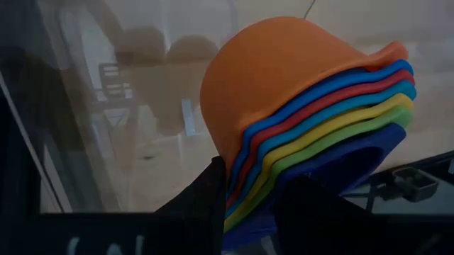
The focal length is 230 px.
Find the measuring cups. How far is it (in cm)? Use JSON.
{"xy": [284, 92], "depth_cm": 7.6}
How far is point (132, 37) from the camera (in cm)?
19.3
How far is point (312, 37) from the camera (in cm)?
8.9
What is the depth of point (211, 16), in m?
0.207
